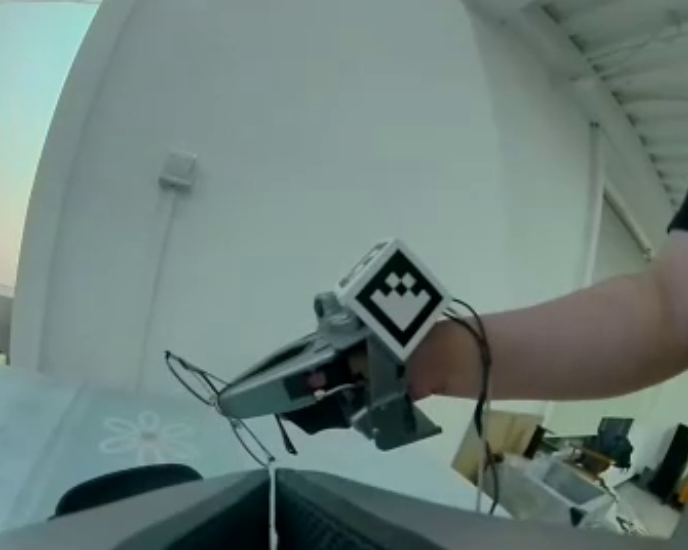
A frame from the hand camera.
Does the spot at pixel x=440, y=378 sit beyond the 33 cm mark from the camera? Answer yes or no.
No.
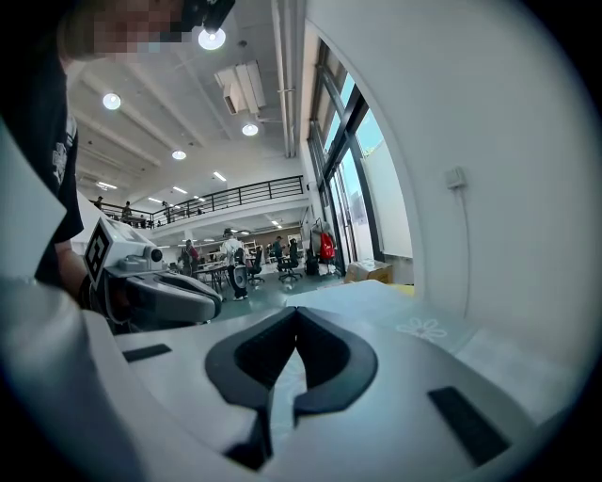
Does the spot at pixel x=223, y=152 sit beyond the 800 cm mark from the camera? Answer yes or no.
No.
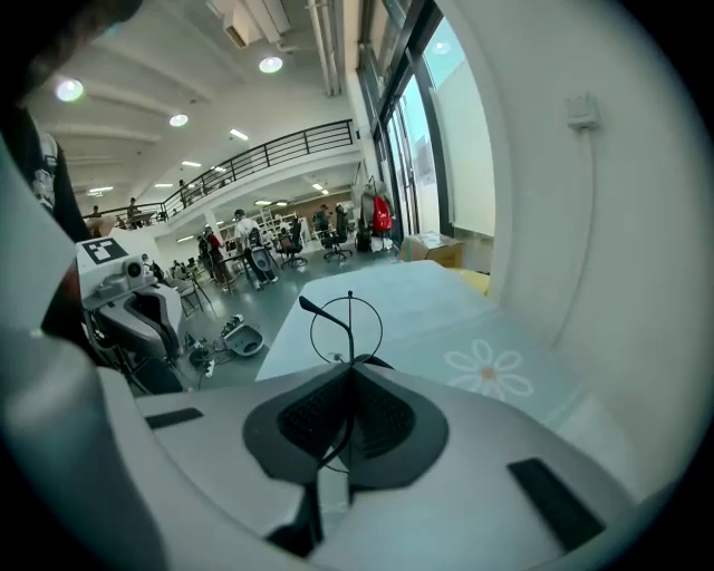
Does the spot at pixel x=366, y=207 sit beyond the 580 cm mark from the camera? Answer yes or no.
No.
